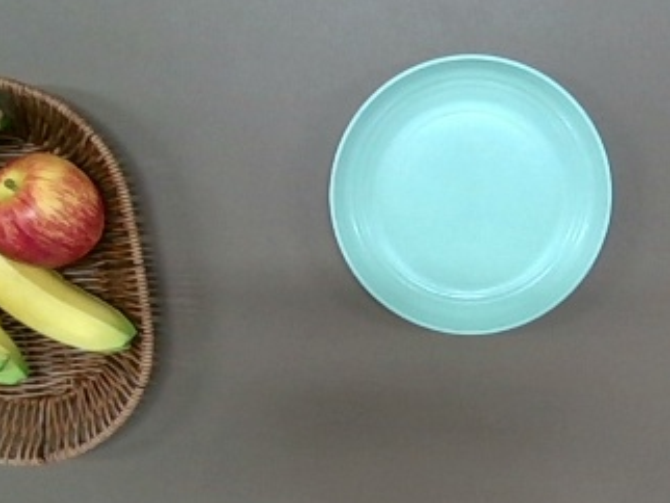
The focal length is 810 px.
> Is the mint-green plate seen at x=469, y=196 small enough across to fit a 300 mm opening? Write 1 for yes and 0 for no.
1
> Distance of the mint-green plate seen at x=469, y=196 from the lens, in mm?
585 mm
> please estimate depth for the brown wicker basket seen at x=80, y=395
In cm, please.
60 cm
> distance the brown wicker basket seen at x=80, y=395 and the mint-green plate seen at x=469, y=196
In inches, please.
13 in
